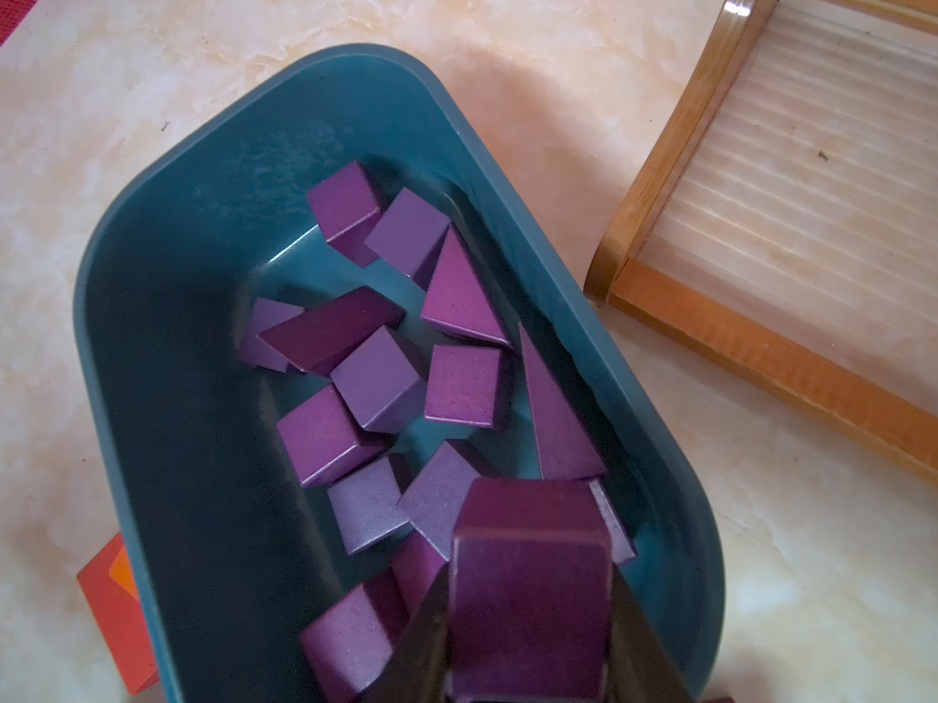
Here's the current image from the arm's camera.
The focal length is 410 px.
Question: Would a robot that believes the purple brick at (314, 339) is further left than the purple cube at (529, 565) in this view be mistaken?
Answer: No.

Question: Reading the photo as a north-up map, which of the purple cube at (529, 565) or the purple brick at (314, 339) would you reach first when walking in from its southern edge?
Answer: The purple cube.

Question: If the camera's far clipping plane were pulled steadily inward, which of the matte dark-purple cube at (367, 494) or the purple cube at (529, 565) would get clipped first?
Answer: The matte dark-purple cube.

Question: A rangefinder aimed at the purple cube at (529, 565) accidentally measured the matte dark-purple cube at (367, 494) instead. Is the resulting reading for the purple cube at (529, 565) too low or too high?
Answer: Too high.

